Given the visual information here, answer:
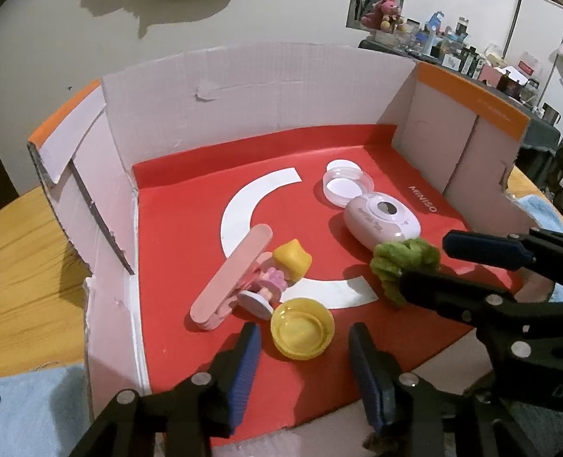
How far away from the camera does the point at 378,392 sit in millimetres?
63

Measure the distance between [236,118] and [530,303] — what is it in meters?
0.222

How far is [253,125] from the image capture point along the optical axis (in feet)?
0.691

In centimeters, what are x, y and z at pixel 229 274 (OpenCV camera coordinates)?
(-2.6, 2.3, 12.9)

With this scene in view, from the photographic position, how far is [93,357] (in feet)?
0.248

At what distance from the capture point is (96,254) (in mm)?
113

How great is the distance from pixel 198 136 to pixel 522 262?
0.786ft

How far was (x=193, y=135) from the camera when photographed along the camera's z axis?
7.75 inches

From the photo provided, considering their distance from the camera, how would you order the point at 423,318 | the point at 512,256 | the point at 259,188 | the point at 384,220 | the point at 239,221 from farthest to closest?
the point at 259,188 > the point at 239,221 > the point at 384,220 > the point at 423,318 > the point at 512,256

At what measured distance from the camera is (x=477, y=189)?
0.593 ft

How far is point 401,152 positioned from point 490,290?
8.69 inches

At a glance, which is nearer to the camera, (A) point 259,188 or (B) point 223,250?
(B) point 223,250

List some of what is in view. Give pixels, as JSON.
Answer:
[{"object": "wooden table", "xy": [15, 274]}]

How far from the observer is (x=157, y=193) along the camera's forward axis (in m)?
0.205

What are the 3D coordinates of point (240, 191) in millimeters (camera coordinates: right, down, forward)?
(-32, -30, 208)

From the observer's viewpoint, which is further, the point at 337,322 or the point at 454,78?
the point at 454,78

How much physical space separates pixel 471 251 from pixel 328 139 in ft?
0.546

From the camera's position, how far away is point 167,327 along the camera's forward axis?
13.0cm
